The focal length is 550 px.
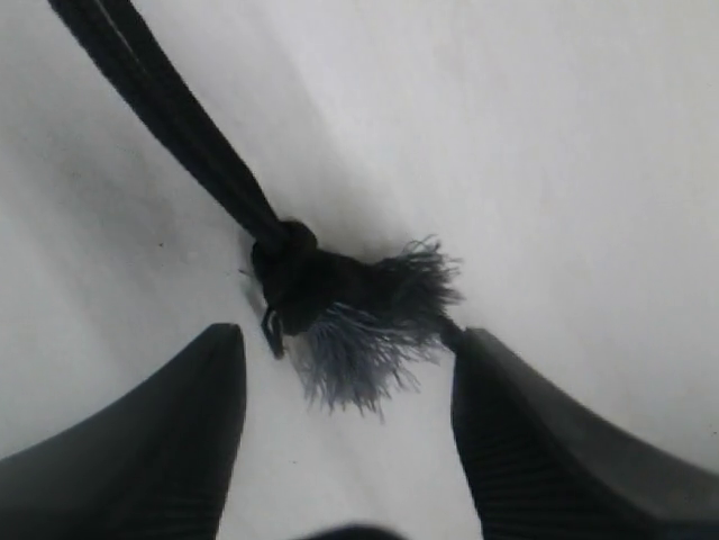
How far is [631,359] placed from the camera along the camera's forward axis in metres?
0.212

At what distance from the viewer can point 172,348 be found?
0.167m

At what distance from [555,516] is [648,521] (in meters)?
0.018

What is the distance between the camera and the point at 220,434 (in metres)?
0.100

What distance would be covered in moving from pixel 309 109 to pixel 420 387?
0.329 ft

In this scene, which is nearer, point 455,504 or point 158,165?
point 158,165

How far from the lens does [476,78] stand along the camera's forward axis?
174 millimetres

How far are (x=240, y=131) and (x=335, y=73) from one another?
32 mm

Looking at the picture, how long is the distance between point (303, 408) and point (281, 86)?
10.2 centimetres

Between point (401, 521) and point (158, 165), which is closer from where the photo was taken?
point (158, 165)

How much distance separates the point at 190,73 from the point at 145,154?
1.00 inches

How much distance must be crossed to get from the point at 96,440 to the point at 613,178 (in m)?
0.180

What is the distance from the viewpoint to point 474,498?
0.347 feet

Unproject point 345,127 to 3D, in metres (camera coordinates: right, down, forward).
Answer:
(-0.004, -0.035, 0.167)

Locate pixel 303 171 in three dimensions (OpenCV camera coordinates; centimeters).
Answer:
(-1.6, -2.2, 16.6)

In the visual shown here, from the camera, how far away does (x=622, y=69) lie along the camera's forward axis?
0.611 feet

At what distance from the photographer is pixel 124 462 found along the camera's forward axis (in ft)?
0.213

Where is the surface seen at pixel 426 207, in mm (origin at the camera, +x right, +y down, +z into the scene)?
(22, -12, 179)

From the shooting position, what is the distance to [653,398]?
21.9 centimetres

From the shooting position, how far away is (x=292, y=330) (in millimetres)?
159

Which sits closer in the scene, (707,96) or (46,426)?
(46,426)
